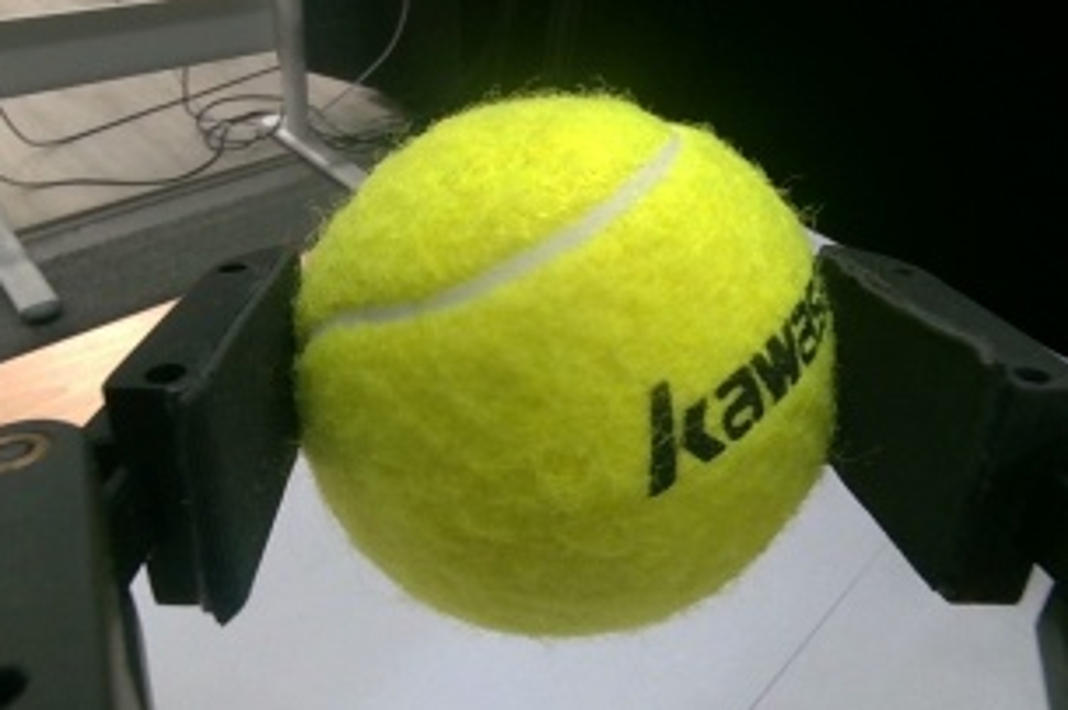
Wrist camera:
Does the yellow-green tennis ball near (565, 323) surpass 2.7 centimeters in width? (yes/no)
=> yes
